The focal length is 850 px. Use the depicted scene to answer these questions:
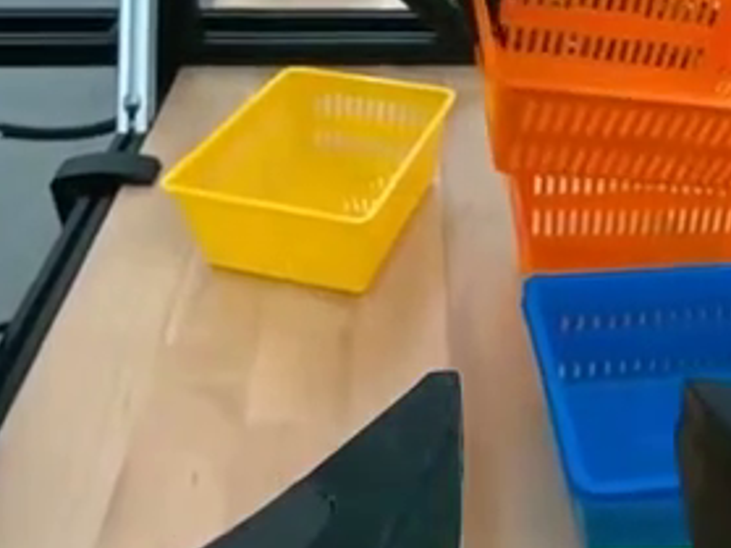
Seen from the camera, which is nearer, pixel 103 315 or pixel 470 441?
pixel 470 441

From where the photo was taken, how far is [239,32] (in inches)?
27.41

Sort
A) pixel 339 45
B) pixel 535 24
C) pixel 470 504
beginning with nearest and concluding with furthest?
1. pixel 470 504
2. pixel 535 24
3. pixel 339 45

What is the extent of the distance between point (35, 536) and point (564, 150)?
0.261 meters

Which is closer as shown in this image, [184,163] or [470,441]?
[470,441]

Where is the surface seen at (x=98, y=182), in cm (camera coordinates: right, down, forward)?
(-16.0, -5.7, 55.3)

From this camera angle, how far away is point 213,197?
17.14 inches

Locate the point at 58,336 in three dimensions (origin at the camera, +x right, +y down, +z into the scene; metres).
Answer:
(-0.146, 0.030, 0.442)

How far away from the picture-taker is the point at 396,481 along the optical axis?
2.95 inches

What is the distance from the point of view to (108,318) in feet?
1.478

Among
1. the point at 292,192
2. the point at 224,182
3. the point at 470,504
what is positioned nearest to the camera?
the point at 470,504

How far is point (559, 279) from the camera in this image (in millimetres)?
351

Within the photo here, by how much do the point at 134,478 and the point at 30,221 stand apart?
1.817 meters

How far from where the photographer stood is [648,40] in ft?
1.366

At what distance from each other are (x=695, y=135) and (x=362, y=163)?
0.249 m

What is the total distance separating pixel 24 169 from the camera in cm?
224.9

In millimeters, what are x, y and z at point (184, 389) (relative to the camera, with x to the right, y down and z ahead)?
(-80, 52, 407)

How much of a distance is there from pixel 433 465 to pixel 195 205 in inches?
14.99

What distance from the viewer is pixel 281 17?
721 mm

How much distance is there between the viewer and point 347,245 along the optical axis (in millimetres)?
425

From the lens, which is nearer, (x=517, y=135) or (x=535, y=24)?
(x=517, y=135)

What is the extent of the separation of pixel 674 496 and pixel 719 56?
254 mm

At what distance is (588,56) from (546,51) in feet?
0.071
